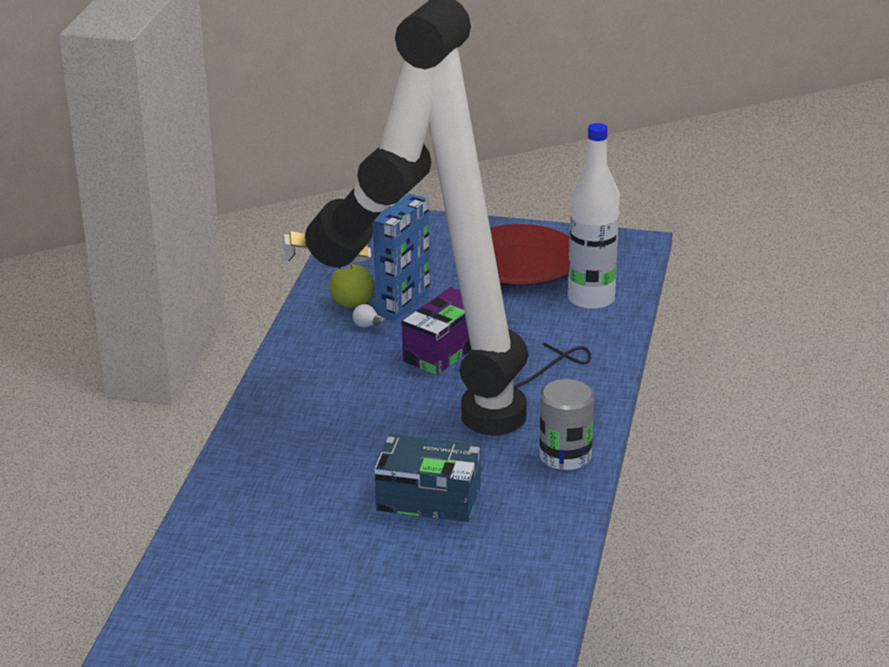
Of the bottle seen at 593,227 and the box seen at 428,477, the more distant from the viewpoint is the bottle.
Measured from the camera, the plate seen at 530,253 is 3.11 m away.
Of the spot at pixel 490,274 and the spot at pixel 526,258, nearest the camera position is the spot at pixel 490,274.
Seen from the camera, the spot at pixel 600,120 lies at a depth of 5.58 m.
